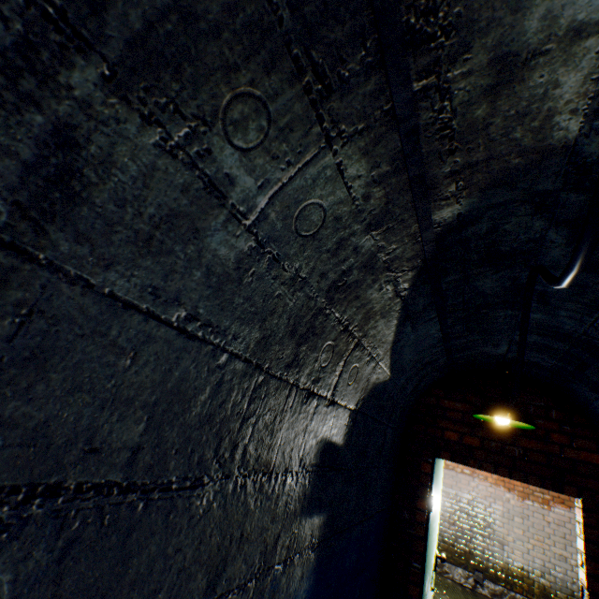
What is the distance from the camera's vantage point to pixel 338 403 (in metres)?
1.59

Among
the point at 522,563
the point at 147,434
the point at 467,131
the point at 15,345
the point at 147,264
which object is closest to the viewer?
the point at 15,345

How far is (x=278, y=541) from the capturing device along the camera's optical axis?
3.85 feet

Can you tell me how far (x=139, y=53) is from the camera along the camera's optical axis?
50 centimetres

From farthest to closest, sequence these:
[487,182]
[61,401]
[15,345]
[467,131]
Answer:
1. [487,182]
2. [467,131]
3. [61,401]
4. [15,345]

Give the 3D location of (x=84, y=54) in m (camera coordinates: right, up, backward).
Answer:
(-0.33, 0.37, -0.46)

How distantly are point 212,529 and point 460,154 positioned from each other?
53.2 inches

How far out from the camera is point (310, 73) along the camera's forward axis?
67 cm

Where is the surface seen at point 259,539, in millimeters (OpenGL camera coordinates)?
(-142, -854, -1065)

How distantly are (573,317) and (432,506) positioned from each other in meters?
2.18

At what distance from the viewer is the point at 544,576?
5.43m

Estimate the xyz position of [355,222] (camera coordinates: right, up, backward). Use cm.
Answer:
(19, 27, -104)

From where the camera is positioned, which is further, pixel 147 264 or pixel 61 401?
pixel 147 264

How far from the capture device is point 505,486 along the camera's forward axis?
6.14 m

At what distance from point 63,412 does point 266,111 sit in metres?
0.72

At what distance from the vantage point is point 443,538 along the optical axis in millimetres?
6246

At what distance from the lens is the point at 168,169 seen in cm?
60

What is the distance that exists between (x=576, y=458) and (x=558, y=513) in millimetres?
4928

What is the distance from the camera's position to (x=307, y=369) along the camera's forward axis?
4.09 feet

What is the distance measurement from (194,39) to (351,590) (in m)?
2.84

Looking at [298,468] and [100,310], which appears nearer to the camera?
[100,310]

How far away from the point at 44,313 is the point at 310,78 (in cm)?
71
